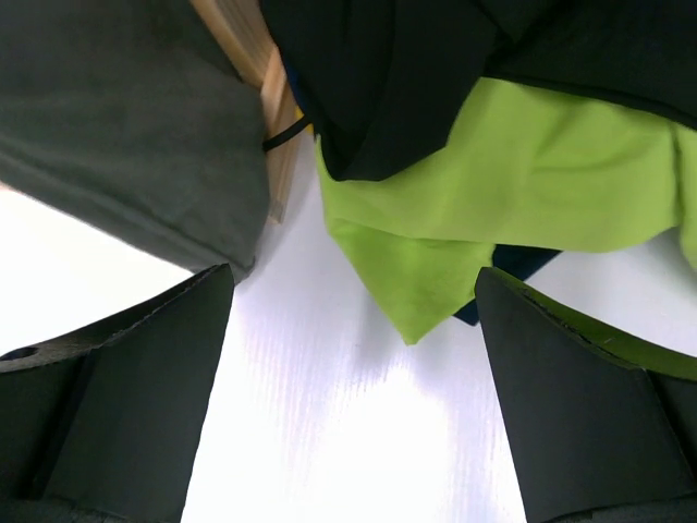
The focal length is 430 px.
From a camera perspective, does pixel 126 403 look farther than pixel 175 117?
No

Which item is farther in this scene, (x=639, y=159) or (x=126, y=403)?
(x=639, y=159)

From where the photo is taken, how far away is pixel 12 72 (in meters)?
0.15

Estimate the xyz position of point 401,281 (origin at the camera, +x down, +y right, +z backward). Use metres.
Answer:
(0.009, 0.032, -0.279)

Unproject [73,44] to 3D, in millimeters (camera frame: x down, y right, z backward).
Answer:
(-99, -123, -182)

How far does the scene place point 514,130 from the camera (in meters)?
0.20

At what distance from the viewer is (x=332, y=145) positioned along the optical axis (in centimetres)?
18.7

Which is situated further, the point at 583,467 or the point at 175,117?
the point at 175,117

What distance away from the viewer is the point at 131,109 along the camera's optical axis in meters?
0.21

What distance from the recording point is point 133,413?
84mm

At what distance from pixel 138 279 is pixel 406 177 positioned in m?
0.30

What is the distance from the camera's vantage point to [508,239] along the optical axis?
22.2 cm

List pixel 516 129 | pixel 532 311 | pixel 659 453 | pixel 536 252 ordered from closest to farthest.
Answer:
pixel 659 453
pixel 532 311
pixel 516 129
pixel 536 252

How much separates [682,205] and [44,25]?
0.32 metres

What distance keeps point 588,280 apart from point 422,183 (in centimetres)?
18.9

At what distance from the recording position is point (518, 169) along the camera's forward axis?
206 millimetres

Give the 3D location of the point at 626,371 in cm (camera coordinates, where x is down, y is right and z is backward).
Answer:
(1.7, 4.4, -6.7)

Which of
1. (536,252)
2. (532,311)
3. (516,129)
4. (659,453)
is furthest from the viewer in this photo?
(536,252)

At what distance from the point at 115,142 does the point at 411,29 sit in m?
0.14

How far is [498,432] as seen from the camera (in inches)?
11.86

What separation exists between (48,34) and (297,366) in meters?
0.26

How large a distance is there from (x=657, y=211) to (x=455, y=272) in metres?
0.12

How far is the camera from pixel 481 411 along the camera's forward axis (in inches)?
12.06
